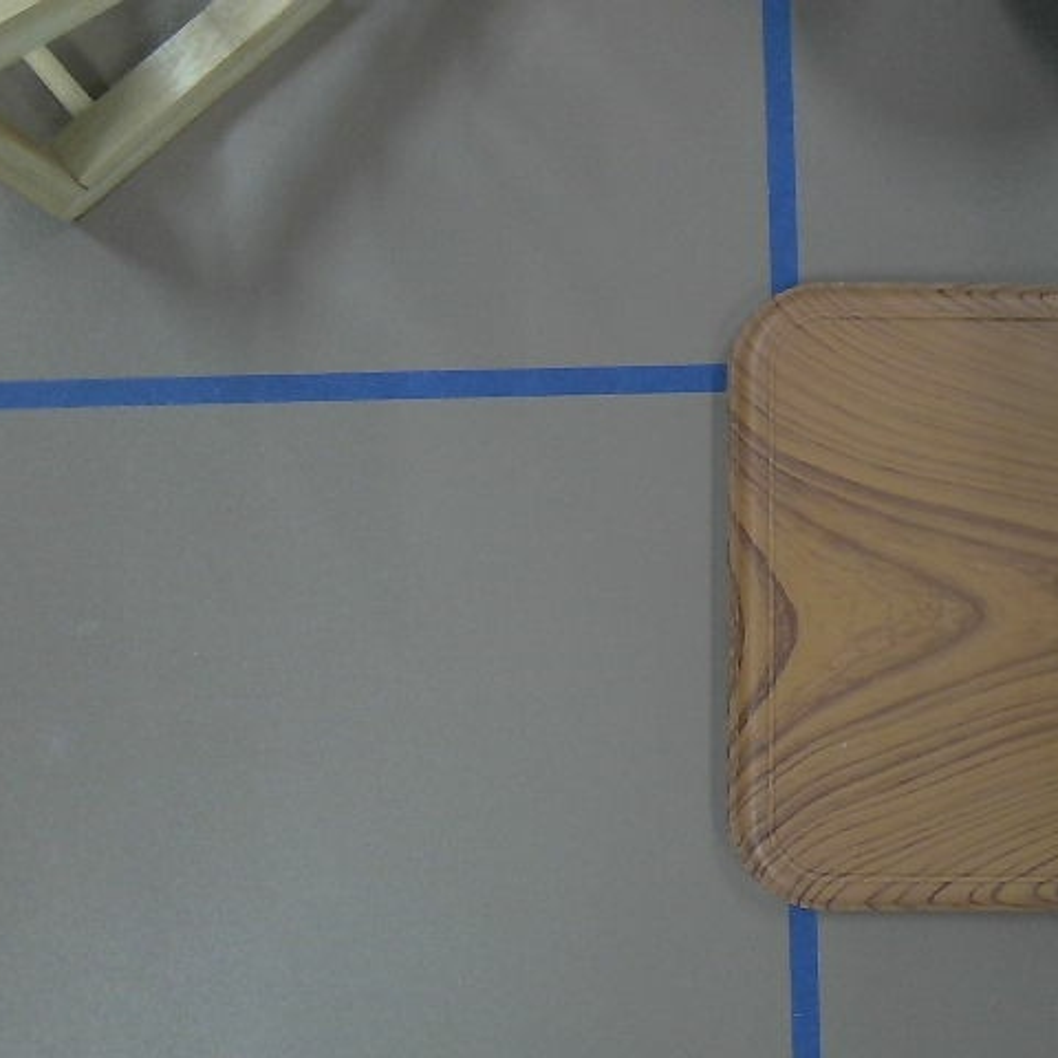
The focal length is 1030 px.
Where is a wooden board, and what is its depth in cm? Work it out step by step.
Pixel: (1054, 541)
Edge pixels: (1052, 292), (1052, 907)
Span in the image = 907 - 292 = 615 px
Real span ~ 21.2 cm
Depth = focal length * real span / span in the image = 1030 * 21.2 / 615 = 35.5 cm
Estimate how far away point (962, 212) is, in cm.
36.8
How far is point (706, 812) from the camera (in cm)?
36.1
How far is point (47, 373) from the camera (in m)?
0.369
